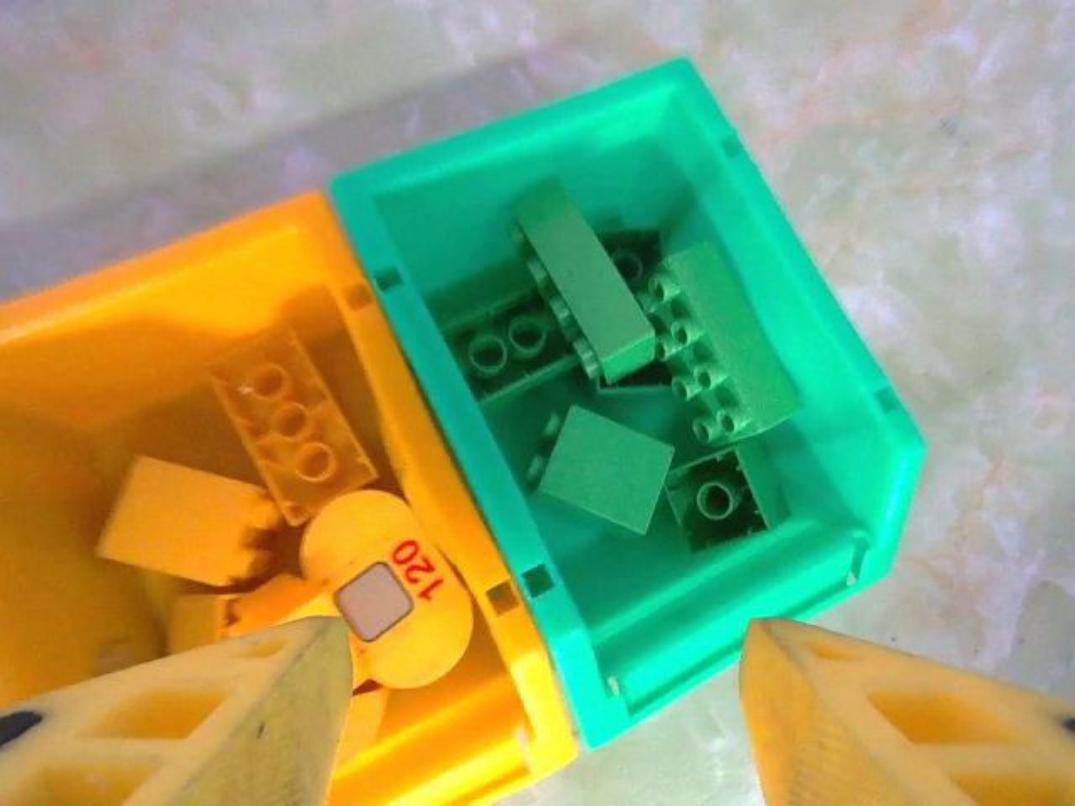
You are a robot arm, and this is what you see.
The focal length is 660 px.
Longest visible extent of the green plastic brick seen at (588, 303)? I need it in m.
About 0.068 metres
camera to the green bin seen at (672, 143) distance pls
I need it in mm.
About 218 millimetres
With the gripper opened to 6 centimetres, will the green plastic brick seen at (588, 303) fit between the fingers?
Yep
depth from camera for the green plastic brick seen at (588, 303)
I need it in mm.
About 206 millimetres
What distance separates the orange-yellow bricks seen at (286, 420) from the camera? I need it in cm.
About 22.5 centimetres
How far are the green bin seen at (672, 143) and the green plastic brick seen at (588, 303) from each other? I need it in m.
About 0.064 metres
